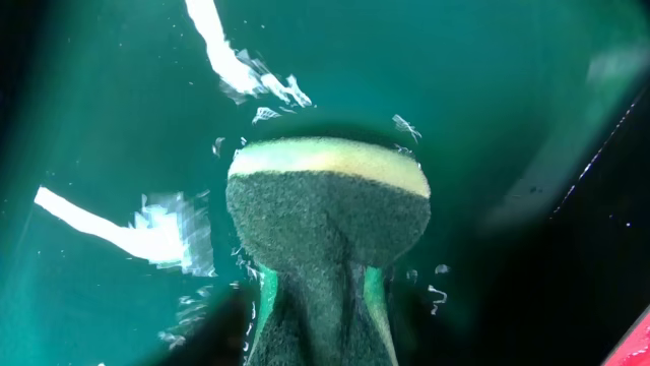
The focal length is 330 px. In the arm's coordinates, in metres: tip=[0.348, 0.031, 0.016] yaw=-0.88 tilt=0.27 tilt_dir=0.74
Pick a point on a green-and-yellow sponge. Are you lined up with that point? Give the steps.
Green-and-yellow sponge: pixel (325, 215)
Going straight down, the gripper lands at: (323, 300)
Offset right in the picture ≈ 0.001 m
Offset up in the picture ≈ 0.028 m
Picture right, in the arm's axes = (cos(yaw), sin(yaw)) = (cos(-0.88), sin(-0.88)) = (0.637, -0.771)
Picture up, in the arm's axes = (-sin(yaw), cos(yaw)) = (0.771, 0.637)
Move = offset right · picture right + offset up · picture up = 0.001 · (0.637, -0.771) + 0.028 · (0.771, 0.637) = (0.022, 0.017) m
Target = tip + move = (0.348, 0.031) + (0.022, 0.017) = (0.370, 0.048) m
Length of the move = √(0.022² + 0.017²) = 0.028 m
Lined up (within 0.02 m)? 0.028 ≥ 0.02, so no
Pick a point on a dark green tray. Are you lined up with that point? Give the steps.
Dark green tray: pixel (103, 122)
Going straight down, the gripper lands at: (323, 300)
Offset right in the picture ≈ -0.073 m
Offset up in the picture ≈ 0.050 m
Picture right, in the arm's axes = (cos(yaw), sin(yaw)) = (cos(-0.88), sin(-0.88)) = (0.637, -0.771)
Picture up, in the arm's axes = (-sin(yaw), cos(yaw)) = (0.771, 0.637)
Move = offset right · picture right + offset up · picture up = -0.073 · (0.637, -0.771) + 0.050 · (0.771, 0.637) = (-0.008, 0.088) m
Target = tip + move = (0.348, 0.031) + (-0.008, 0.088) = (0.340, 0.119) m
Length of the move = √((-0.008)² + 0.088²) = 0.088 m
Lined up (within 0.02 m)? 0.088 ≥ 0.02, so no
